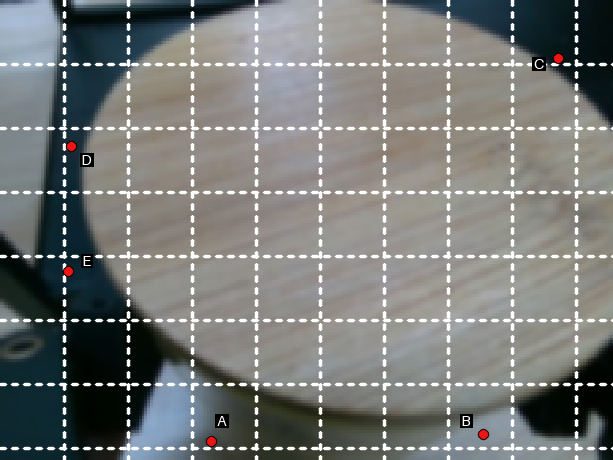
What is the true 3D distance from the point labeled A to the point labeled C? Estimated: 27.6 cm.
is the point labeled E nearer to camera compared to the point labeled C Yes
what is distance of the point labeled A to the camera Close to 12.9 cm.
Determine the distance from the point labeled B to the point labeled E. Approximately 15.3 cm.
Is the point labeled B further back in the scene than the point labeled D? No
